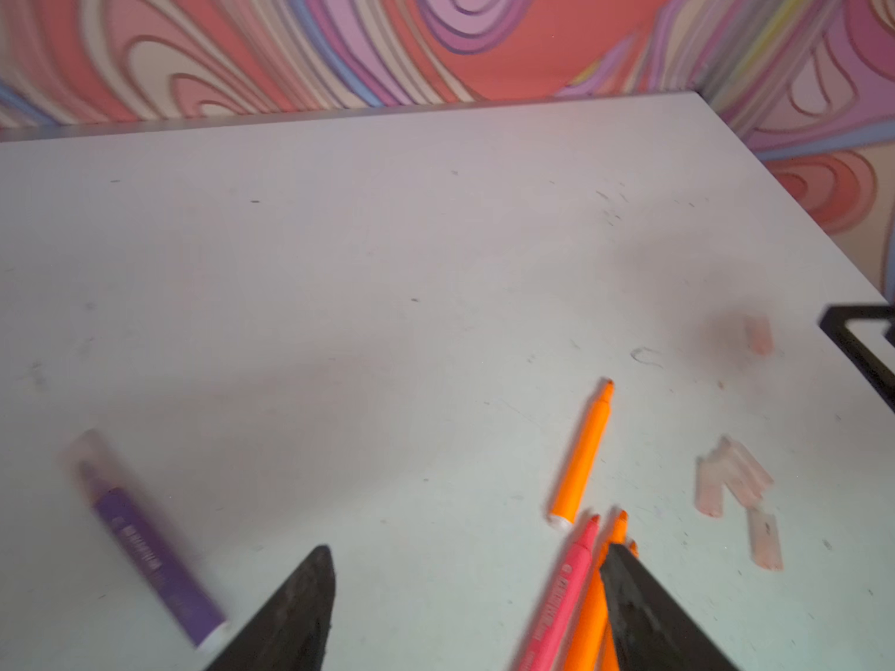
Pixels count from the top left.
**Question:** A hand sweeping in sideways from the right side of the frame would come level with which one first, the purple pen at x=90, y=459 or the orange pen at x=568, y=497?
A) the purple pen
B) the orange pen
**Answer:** B

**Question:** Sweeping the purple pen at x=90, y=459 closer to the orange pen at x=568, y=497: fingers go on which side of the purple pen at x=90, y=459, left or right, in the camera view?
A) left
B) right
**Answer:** A

